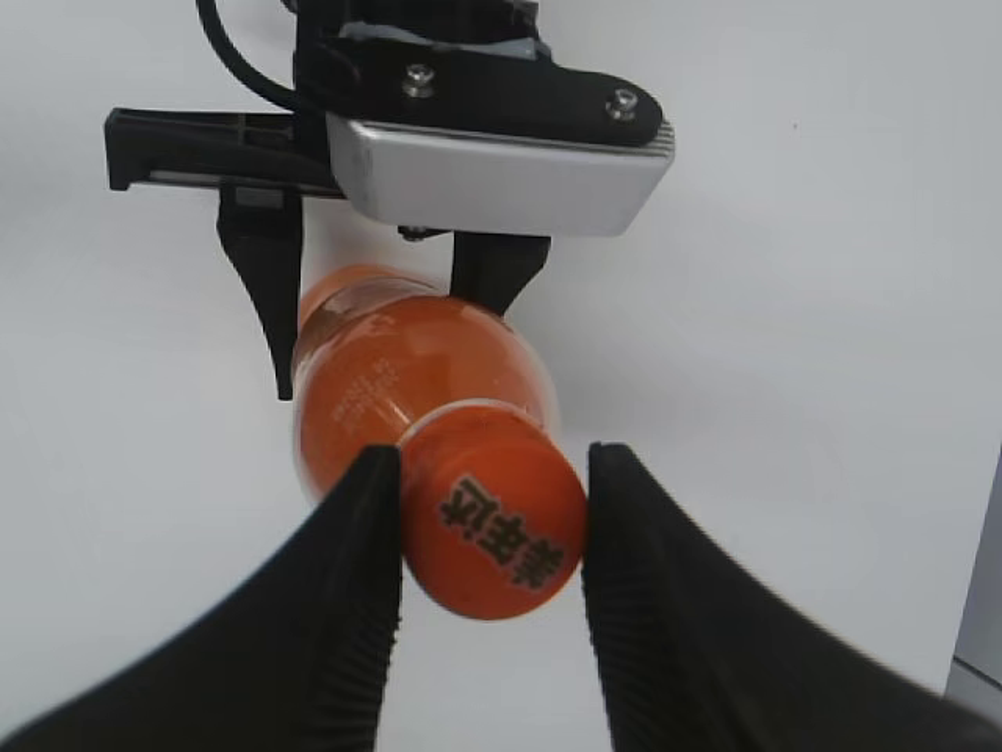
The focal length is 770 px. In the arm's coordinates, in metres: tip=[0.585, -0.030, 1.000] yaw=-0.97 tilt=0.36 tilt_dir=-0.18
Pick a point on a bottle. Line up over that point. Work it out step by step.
Bottle: at (407, 378)
Spot straight below the gripper: (497, 508)
Gap right in the picture: about -0.009 m
Gap up in the picture: about 0.015 m
Picture right, in the arm's axes = (cos(yaw), sin(yaw)) = (cos(-0.97), sin(-0.97)) = (0.565, -0.825)
Picture up, in the arm's axes = (-sin(yaw), cos(yaw)) = (0.825, 0.565)
Move = gap right * picture right + gap up * picture up = -0.009 * (0.565, -0.825) + 0.015 * (0.825, 0.565) = (0.007, 0.016) m
New position = tip + move = (0.585, -0.030) + (0.007, 0.016) = (0.592, -0.014) m
Distance to move = sqrt(0.007^2 + 0.016^2) = 0.017 m
Lined up to begin with (within 0.02 m)? 0.017 < 0.02, so yes
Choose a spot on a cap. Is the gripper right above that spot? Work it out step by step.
Cap: at (493, 530)
Spot straight below the gripper: (497, 508)
Gap right in the picture: about -0.004 m
Gap up in the picture: about 0.000 m
Picture right, in the arm's axes = (cos(yaw), sin(yaw)) = (cos(-0.97), sin(-0.97)) = (0.565, -0.825)
Picture up, in the arm's axes = (-sin(yaw), cos(yaw)) = (0.825, 0.565)
Move = gap right * picture right + gap up * picture up = -0.004 * (0.565, -0.825) + 0.000 * (0.825, 0.565) = (-0.002, 0.003) m
New position = tip + move = (0.585, -0.030) + (-0.002, 0.003) = (0.583, -0.027) m
Distance to move = sqrt((-0.002)^2 + 0.003^2) = 0.004 m
Lined up (within 0.02 m)? 0.004 < 0.02, so yes
